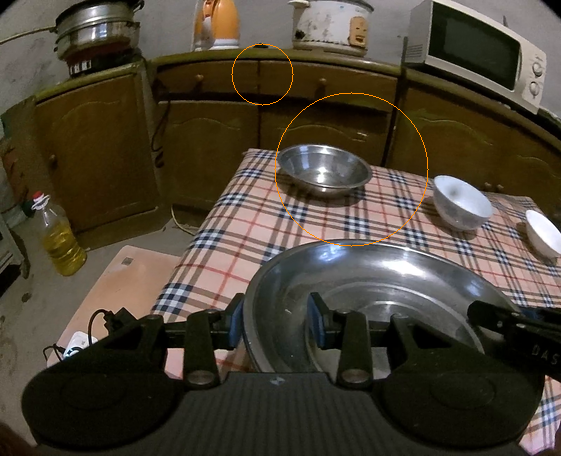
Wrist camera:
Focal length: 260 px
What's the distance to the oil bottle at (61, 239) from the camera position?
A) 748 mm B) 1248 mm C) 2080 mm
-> A
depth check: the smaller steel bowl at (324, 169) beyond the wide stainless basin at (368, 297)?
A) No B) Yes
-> B
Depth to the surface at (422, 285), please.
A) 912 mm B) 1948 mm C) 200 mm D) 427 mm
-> C
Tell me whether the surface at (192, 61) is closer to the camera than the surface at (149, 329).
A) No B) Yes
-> A
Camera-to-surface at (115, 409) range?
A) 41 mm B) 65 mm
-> A
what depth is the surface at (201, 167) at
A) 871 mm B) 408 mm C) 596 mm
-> A
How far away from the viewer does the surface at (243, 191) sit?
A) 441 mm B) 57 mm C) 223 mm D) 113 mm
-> A
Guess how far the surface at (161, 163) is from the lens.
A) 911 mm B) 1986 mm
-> A
